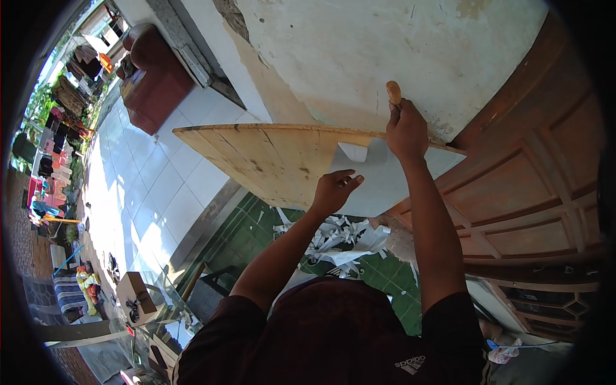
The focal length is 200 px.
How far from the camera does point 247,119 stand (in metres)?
1.539

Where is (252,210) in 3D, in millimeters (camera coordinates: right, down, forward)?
(-473, 133, 1594)

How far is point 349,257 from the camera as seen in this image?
4.447 feet

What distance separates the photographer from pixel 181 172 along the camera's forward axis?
1467 mm

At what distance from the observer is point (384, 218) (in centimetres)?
143.4

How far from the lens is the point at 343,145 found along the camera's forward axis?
0.442 m

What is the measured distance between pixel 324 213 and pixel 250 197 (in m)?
1.194

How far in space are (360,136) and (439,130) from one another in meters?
0.205

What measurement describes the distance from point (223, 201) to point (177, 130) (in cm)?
97.0

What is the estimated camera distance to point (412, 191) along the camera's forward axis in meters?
0.357

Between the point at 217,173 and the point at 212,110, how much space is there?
2.231ft

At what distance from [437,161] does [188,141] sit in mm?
733

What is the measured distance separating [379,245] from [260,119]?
1356 millimetres

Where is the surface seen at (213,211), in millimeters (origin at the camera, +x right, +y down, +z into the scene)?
(-712, 122, 1346)

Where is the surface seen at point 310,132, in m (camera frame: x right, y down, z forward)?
(0.002, -0.137, 0.419)

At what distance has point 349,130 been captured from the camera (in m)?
0.398

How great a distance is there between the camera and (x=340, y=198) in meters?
0.467

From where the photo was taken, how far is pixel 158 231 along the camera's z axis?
1386 millimetres
